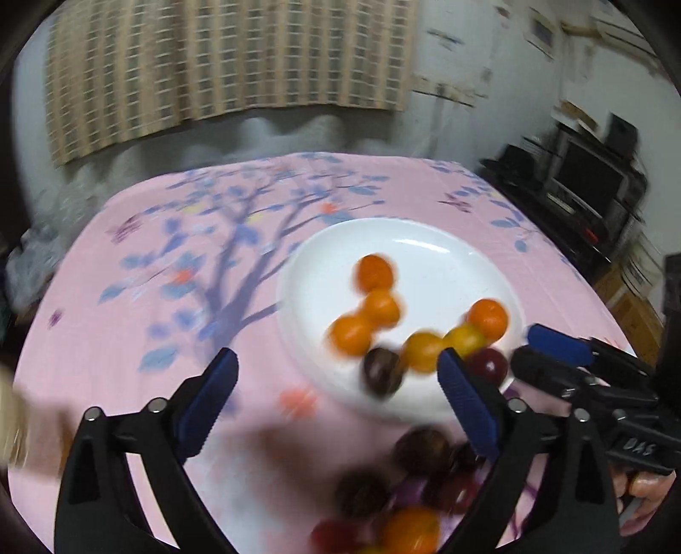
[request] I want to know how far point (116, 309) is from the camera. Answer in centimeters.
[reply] 22.6 cm
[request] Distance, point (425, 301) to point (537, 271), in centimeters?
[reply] 22.3 cm
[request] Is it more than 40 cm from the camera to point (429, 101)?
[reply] yep
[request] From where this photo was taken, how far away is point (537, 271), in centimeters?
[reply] 32.1 cm
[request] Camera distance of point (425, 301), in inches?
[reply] 10.8 in
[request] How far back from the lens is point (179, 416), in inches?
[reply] 2.5 in
